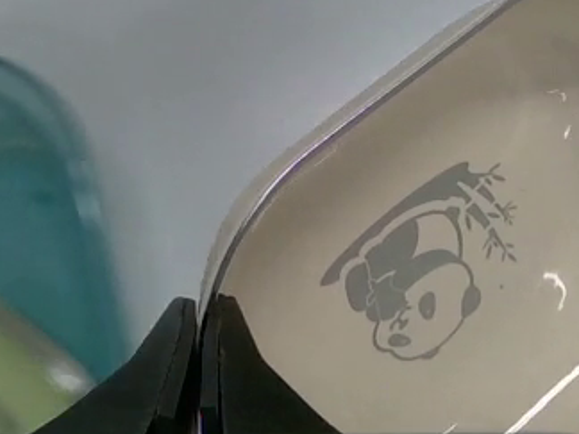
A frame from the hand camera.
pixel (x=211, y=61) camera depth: 0.37 metres
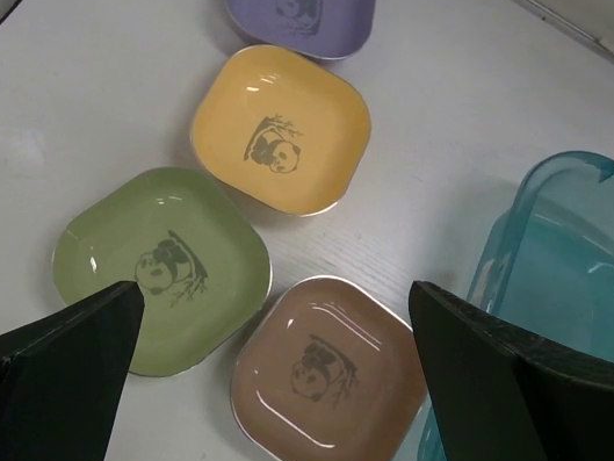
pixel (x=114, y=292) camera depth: 0.13 metres
